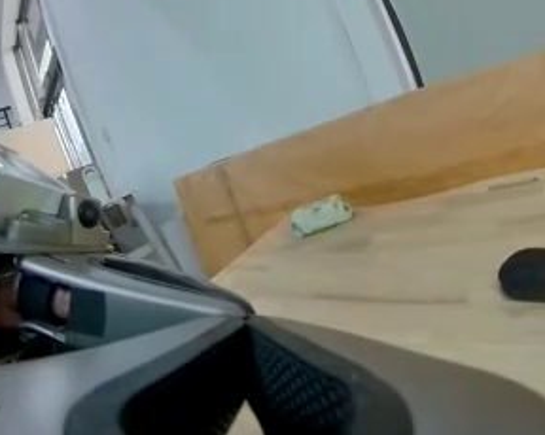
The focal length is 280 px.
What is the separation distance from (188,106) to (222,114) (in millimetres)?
225

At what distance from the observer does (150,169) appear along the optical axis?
1658 mm

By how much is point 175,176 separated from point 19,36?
16.590ft

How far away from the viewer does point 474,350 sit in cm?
28.9

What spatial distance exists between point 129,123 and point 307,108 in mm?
1262

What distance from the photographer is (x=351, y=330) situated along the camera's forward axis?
1.344 ft

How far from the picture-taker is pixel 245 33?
897 mm

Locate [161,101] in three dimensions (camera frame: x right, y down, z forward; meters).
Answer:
(-0.576, -0.600, 1.329)

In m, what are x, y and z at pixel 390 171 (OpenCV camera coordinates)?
(0.343, -0.127, 0.789)

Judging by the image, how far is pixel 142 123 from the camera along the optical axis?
1.509m

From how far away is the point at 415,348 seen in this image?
332 mm

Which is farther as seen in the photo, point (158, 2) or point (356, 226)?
point (158, 2)

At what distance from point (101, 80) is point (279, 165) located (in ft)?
5.065

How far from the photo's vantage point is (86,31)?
1.488 metres

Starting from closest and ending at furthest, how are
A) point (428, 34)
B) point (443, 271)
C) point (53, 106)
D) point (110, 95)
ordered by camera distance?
point (443, 271) → point (428, 34) → point (110, 95) → point (53, 106)

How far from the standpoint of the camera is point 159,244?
4.624ft

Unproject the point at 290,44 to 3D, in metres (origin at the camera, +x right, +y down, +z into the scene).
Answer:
(0.068, -0.567, 0.832)

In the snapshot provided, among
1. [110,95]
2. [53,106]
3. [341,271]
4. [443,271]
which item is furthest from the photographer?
[53,106]

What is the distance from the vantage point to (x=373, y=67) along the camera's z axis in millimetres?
715

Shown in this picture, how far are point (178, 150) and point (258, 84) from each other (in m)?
0.641

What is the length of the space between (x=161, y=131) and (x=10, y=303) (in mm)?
1502

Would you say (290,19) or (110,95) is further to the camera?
(110,95)

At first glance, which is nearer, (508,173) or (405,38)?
(508,173)
